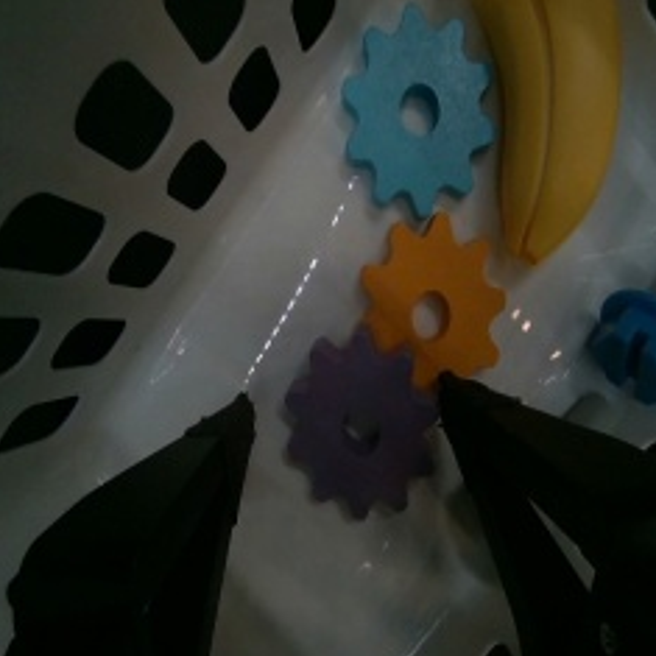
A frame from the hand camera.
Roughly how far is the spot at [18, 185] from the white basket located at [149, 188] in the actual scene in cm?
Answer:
3.5 centimeters.
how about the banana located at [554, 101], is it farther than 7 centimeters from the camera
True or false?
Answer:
True.
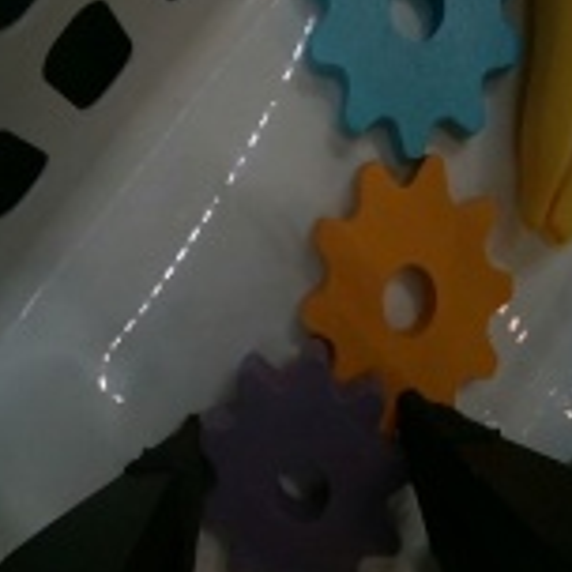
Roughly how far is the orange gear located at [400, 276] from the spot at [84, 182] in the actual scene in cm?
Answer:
8.1 centimeters.
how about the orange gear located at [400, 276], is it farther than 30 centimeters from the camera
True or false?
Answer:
False.
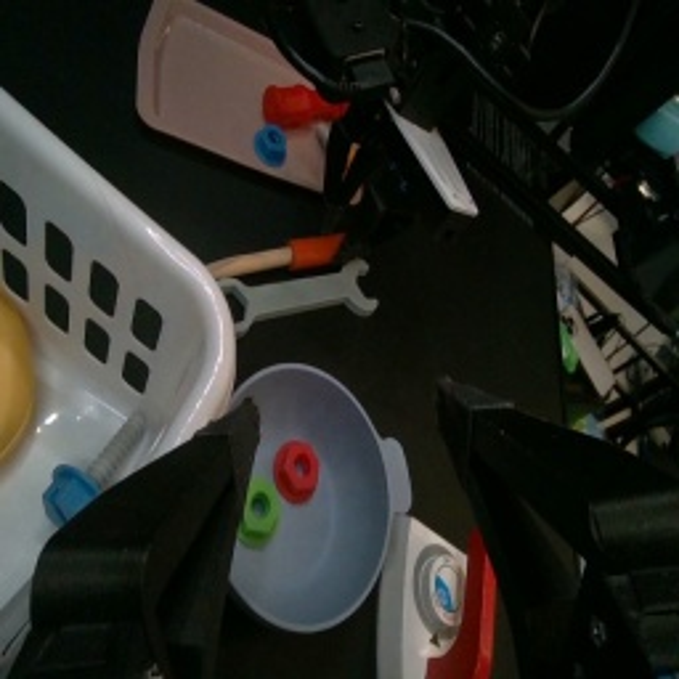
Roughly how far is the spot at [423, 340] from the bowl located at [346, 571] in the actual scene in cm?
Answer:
19.8 centimeters.
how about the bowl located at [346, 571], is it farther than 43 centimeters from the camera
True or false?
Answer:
False.
